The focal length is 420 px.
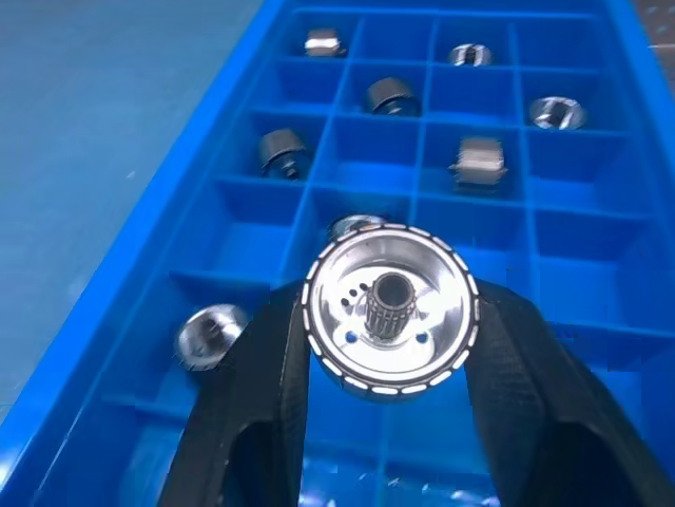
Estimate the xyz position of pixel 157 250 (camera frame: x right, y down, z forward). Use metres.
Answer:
(-0.074, -0.002, 0.170)

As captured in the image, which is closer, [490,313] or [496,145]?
[490,313]

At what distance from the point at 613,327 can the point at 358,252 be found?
0.371ft

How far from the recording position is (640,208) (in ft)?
0.602

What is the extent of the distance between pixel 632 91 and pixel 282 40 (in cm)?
20.3

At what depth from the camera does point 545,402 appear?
0.200ft

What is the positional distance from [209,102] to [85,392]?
144 millimetres

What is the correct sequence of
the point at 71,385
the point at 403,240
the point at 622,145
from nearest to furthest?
the point at 403,240 → the point at 71,385 → the point at 622,145

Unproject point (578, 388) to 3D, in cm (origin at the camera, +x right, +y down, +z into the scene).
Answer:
(3.6, 2.0, 6.3)

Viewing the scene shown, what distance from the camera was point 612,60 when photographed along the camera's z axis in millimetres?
229

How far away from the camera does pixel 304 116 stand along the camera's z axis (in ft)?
0.772

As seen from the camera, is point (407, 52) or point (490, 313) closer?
point (490, 313)

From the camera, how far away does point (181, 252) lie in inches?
7.34

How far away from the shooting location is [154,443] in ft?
0.535

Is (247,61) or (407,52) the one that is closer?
(247,61)

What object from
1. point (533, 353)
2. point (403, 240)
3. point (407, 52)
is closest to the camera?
point (533, 353)

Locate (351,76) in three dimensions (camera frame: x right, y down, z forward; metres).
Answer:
(0.008, -0.111, 0.260)

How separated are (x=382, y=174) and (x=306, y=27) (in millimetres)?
128

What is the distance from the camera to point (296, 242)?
0.185m

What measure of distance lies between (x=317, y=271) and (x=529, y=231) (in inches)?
4.83

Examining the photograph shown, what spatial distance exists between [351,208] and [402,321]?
0.426ft

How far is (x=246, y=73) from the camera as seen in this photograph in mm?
233

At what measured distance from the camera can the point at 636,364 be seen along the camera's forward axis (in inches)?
6.44
